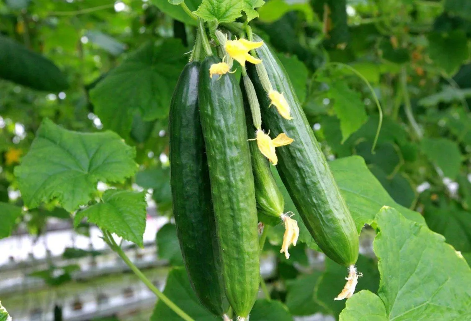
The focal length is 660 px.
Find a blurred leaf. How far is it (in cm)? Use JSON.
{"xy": [71, 165], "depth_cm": 57.6}
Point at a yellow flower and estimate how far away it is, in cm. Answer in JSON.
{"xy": [289, 234], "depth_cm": 43.4}
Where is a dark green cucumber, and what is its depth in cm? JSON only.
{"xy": [232, 184], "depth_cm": 43.0}
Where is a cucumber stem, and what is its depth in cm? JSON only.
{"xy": [204, 38], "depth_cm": 45.1}
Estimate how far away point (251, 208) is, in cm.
43.5
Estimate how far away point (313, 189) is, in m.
0.45
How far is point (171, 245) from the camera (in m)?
0.78
